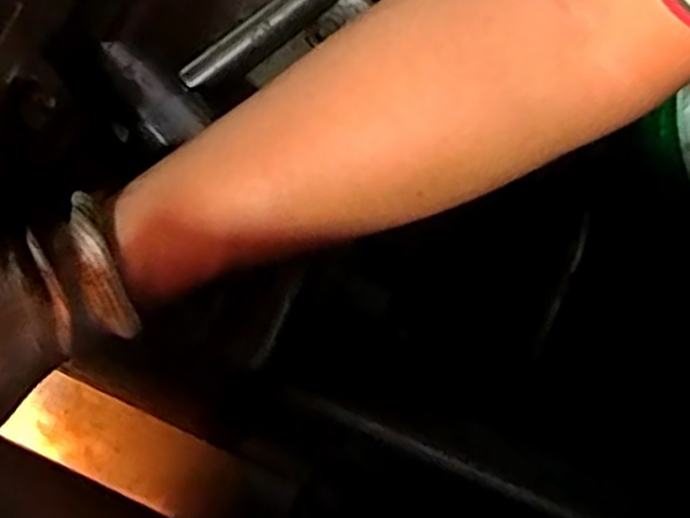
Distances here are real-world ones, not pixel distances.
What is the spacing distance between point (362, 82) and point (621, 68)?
90 mm

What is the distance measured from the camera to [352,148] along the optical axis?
0.28 meters

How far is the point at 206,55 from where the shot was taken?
37.8cm

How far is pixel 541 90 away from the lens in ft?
0.93

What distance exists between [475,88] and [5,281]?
6.74 inches

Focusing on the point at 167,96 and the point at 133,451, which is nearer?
the point at 167,96

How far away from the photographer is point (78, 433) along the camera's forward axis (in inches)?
16.04

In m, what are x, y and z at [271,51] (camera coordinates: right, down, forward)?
(-0.038, -0.106, 0.403)

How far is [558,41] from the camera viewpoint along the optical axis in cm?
28.2

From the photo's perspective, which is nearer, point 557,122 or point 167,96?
point 557,122

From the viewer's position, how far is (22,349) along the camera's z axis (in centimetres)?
25.6

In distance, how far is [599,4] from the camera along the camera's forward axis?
0.28m

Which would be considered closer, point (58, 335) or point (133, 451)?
point (58, 335)

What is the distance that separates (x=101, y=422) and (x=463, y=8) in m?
0.27

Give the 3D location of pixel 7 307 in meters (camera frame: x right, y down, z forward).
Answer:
(-0.107, 0.015, 0.251)

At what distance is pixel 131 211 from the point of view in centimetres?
27.7

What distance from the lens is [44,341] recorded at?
26.2 cm

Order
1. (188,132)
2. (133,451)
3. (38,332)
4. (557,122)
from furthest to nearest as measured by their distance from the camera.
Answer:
(133,451), (188,132), (557,122), (38,332)

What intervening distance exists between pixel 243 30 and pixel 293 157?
0.13m

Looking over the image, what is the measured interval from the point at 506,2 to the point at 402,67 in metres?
0.04

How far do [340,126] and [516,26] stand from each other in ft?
0.24

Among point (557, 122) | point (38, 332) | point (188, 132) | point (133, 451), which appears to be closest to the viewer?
point (38, 332)

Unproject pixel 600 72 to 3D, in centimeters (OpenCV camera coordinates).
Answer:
(9.0, -6.6, 28.1)
